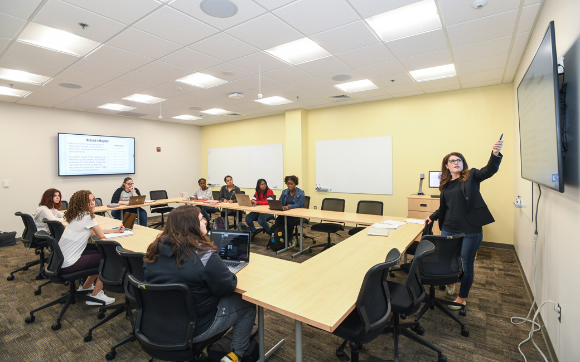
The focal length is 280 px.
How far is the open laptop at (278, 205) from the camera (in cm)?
487.5
